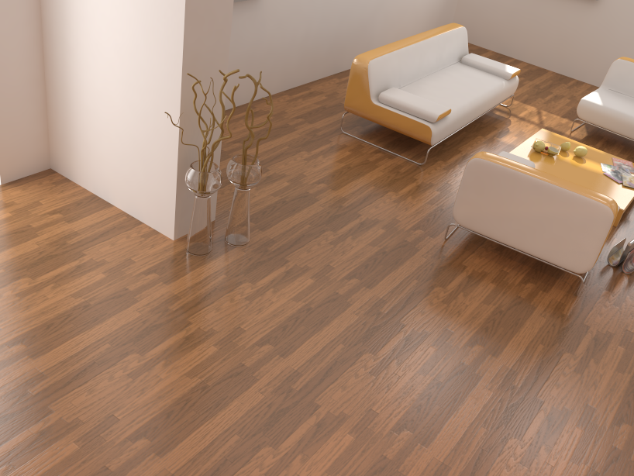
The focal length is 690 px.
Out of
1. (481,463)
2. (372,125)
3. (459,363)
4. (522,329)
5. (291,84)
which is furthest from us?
(291,84)

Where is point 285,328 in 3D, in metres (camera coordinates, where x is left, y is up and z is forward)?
(0.16, -0.46, 3.54)

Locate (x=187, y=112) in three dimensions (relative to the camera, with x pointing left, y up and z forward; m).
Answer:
(0.69, 0.66, 3.67)

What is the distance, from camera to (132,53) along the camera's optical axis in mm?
3665

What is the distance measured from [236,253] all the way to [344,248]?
68 cm

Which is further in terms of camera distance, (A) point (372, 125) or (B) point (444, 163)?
(A) point (372, 125)

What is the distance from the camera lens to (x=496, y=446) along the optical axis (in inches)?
121

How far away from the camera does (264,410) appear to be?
10.0ft

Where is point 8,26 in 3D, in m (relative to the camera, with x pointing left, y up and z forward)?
(1.71, 1.18, 3.87)

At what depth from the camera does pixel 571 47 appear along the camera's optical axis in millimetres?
8023

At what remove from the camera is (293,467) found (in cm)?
282

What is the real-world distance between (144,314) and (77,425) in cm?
74

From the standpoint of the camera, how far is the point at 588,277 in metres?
4.40

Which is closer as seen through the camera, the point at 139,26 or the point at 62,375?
the point at 62,375

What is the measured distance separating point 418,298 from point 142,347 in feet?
5.11

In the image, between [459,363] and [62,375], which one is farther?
[459,363]

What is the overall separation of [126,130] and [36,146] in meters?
0.81

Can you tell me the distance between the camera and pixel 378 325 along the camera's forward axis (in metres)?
3.67

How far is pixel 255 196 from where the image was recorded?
4.63m

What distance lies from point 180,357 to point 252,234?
1158mm

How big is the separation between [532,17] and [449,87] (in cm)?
290

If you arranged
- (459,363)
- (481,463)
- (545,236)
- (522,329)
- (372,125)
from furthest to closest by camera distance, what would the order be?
(372,125)
(545,236)
(522,329)
(459,363)
(481,463)

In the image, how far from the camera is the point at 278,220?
14.5 ft
